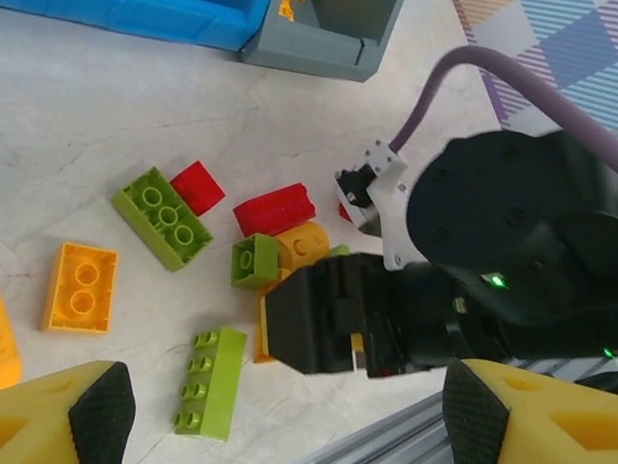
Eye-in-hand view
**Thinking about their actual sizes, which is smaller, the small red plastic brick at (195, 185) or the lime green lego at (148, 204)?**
small red plastic brick

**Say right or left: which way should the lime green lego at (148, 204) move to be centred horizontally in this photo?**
right

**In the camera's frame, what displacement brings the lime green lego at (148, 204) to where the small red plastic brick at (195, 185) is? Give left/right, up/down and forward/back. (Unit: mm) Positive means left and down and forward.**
[-27, -12, 17]

